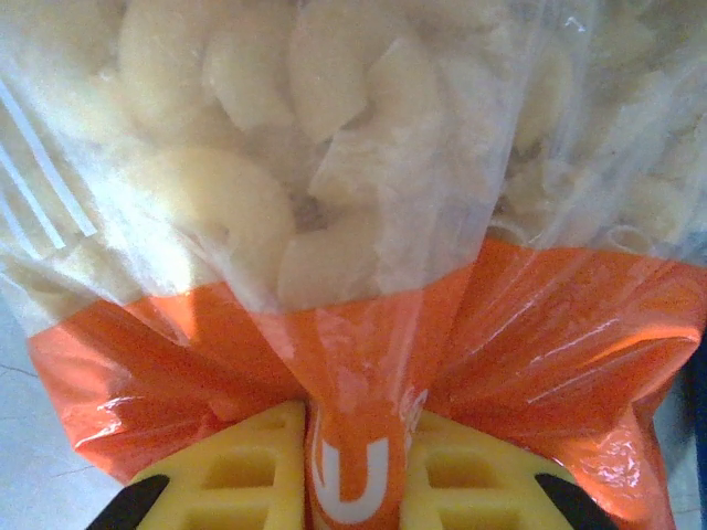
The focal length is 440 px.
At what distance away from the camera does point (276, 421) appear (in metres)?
0.081

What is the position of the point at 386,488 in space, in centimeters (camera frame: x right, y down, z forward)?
(0.6, 3.4, 6.6)

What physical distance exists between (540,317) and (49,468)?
12.1cm

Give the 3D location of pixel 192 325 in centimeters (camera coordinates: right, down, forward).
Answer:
(-2.8, 1.1, 7.8)

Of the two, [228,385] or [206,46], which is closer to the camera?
[206,46]

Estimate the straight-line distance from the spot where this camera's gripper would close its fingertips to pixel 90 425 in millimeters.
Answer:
57

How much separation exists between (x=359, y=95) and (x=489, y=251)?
3.7 cm

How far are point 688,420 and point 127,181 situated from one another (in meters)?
0.153

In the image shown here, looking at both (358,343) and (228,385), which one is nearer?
(358,343)

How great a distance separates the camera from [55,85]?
0.223 feet

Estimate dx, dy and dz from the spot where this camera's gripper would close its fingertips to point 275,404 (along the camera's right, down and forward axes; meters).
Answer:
(-0.016, -0.007, -0.003)

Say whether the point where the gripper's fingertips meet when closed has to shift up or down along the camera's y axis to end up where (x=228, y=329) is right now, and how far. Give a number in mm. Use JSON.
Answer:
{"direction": "up", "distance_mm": 24}

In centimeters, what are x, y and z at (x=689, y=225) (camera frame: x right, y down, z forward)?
(7.1, -0.8, 8.9)

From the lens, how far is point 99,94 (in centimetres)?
6.8

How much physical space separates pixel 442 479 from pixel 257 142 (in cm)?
5.8

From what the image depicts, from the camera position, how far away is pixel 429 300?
0.072 metres

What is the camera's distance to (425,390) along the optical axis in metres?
0.074

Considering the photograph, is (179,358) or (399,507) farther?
(179,358)

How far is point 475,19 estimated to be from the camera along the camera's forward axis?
2.80 inches

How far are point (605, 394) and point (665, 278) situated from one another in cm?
2.7

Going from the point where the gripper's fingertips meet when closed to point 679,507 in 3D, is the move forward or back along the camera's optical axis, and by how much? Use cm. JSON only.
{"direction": "forward", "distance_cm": 2.8}

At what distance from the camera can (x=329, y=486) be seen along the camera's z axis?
66 millimetres

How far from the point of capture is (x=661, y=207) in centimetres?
8.7

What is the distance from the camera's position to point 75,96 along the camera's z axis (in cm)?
6.8

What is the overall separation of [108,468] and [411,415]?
0.068 m
